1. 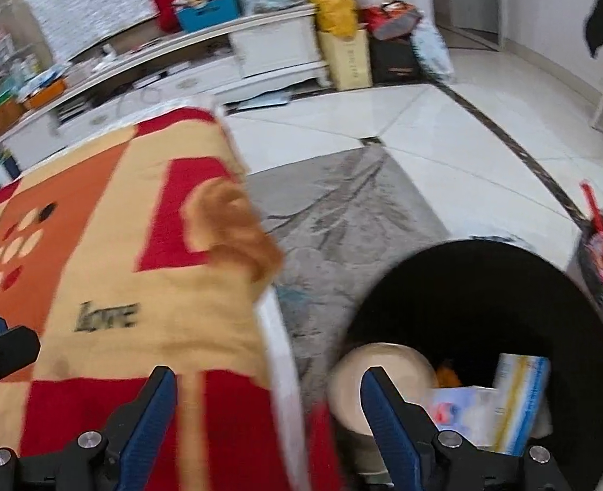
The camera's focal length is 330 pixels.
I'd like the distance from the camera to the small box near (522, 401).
approx. 19.5 centimetres
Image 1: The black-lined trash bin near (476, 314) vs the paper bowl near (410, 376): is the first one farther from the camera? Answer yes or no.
yes
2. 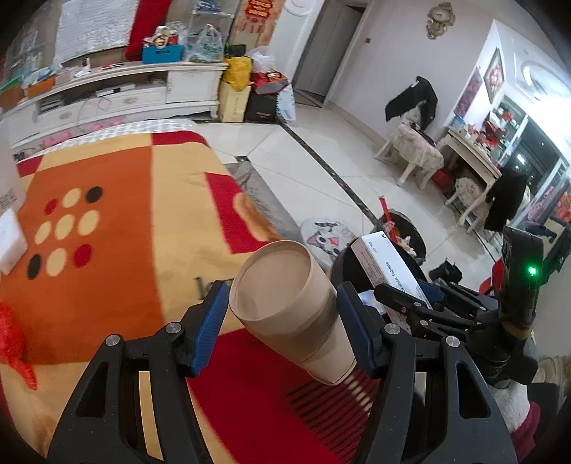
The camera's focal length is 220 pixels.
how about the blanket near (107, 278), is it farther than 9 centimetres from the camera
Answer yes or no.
yes
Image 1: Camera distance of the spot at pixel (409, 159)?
approx. 109.3 centimetres
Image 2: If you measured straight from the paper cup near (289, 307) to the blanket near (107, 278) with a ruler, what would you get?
approx. 18.8 centimetres
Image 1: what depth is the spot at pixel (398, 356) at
approx. 16.7 centimetres
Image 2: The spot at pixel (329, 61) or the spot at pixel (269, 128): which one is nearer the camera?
the spot at pixel (269, 128)
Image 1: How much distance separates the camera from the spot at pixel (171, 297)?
approx. 19.3 centimetres
